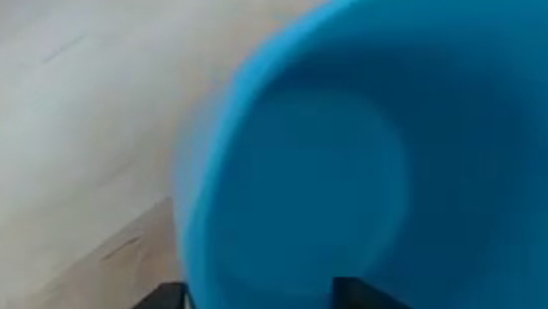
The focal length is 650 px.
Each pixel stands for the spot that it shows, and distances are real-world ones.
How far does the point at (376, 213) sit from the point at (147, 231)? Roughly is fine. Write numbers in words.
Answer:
seven centimetres
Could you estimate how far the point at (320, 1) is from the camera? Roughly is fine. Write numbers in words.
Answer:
twenty centimetres
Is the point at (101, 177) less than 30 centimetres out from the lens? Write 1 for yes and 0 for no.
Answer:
1
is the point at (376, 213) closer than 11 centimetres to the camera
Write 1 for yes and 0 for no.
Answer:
0
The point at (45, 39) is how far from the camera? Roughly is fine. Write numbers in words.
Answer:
eighteen centimetres
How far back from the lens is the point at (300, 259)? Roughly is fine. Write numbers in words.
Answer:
nineteen centimetres
